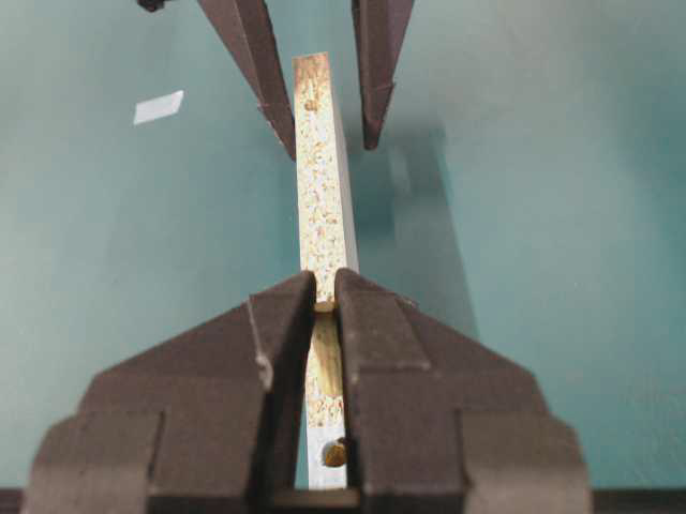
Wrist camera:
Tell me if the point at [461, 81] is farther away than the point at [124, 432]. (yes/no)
Yes.

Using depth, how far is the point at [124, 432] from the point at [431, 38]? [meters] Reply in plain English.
The estimated distance from the point at [431, 38] to the point at [124, 432] is 0.358 m.

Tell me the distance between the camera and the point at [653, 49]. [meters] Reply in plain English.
The point at [653, 49] appears at a camera distance of 0.354 m.

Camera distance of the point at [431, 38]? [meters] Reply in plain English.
As far as I can tell, the point at [431, 38] is 0.396 m from the camera.

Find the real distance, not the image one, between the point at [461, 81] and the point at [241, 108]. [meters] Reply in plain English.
From the point at [461, 81] to the point at [241, 108] it is 0.120 m.

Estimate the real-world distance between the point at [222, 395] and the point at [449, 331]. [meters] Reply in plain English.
The actual distance between the point at [222, 395] and the point at [449, 331] is close to 0.038 m.

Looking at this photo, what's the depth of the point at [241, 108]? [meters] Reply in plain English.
In this image, the depth of the point at [241, 108] is roughly 0.384 m.

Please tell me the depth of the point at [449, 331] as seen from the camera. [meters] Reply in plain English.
The z-distance from the camera to the point at [449, 331] is 0.108 m.

